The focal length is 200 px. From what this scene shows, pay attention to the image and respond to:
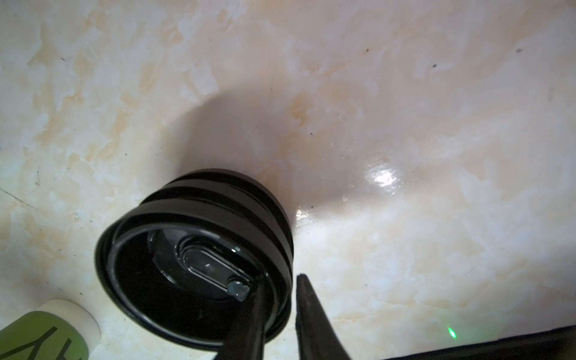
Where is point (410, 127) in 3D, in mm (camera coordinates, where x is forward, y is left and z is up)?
(109, -71, 22)

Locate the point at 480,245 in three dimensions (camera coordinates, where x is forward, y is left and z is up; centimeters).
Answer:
(12.3, -12.2, -4.3)

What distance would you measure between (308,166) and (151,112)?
10.1 cm

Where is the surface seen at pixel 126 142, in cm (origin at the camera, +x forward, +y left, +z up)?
(13.2, 10.0, 1.7)

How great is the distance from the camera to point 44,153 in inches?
5.58

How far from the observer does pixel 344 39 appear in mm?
101

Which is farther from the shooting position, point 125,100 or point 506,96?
point 125,100

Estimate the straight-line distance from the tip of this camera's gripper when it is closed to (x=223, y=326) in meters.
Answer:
0.043

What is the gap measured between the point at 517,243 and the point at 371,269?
0.084 meters

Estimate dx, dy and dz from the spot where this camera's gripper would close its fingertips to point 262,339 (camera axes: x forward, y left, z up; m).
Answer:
(-0.018, 0.005, -0.010)

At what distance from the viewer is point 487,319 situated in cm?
13.7

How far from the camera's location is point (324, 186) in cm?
12.3

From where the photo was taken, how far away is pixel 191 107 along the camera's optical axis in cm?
12.0

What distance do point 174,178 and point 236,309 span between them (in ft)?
0.277

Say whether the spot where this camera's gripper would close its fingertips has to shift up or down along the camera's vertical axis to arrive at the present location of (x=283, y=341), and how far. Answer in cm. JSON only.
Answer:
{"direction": "down", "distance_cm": 8.1}

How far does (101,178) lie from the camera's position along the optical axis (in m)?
0.142

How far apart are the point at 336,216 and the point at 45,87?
20.0 cm

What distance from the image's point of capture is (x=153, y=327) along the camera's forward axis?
0.104 m

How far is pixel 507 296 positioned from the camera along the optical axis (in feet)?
0.427

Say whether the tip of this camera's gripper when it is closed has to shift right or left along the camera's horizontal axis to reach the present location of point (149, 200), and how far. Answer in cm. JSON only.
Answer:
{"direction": "left", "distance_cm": 5.9}

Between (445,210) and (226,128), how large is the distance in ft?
0.451

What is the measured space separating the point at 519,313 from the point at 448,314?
41 mm

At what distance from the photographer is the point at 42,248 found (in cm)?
16.9
